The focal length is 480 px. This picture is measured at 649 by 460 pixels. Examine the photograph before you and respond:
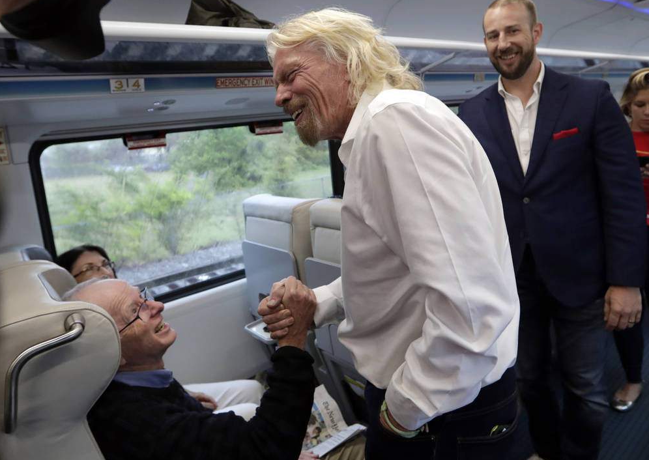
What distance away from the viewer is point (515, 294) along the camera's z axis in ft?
4.67

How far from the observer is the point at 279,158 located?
458cm

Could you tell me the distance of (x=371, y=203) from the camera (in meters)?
1.23

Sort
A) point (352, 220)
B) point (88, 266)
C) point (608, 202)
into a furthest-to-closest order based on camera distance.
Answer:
point (88, 266)
point (608, 202)
point (352, 220)

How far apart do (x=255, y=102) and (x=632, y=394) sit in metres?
3.37

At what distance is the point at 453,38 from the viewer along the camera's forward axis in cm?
543

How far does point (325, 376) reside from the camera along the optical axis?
133 inches

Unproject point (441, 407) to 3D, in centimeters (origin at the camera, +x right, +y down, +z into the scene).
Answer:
(29, 43, 118)

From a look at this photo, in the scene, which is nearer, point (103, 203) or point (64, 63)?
point (64, 63)

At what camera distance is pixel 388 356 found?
1.41 metres

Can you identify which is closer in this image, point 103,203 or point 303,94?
point 303,94

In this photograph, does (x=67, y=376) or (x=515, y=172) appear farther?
(x=515, y=172)

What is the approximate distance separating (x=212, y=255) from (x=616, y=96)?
821 centimetres

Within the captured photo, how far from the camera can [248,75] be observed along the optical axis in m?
2.91

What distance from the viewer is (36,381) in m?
1.22

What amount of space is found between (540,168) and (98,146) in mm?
2946

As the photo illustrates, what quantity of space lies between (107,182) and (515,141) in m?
2.85

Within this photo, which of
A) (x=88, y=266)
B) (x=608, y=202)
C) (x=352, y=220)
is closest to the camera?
(x=352, y=220)

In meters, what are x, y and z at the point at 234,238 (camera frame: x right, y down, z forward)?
(-0.81, 0.07, 4.37)

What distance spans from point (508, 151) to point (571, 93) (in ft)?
1.18

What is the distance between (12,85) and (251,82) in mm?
1257

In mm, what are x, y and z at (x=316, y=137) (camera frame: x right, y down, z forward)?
(-27, -302, 1585)

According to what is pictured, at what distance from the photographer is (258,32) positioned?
2272mm
